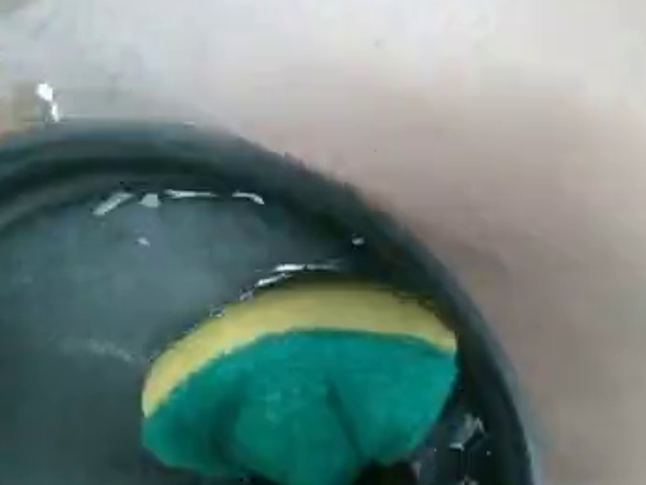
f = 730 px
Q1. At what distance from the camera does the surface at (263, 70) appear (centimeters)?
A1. 15.8

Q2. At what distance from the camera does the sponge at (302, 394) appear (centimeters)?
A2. 14.1

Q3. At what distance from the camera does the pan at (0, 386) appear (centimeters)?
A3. 18.1

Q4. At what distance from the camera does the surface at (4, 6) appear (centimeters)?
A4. 16.2

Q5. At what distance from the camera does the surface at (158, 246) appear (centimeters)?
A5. 16.7

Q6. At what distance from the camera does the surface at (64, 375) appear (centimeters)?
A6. 17.8

